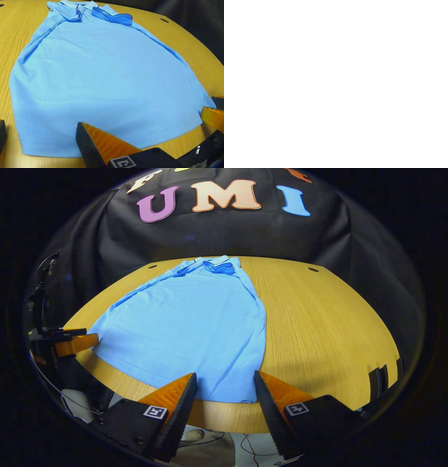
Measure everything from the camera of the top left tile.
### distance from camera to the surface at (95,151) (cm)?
10.4 cm

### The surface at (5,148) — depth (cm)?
10.3 cm

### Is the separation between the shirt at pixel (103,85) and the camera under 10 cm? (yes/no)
no

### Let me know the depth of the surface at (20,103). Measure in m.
0.139 m

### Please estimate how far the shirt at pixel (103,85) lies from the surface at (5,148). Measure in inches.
6.2 in

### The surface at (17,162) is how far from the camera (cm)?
10.0 cm

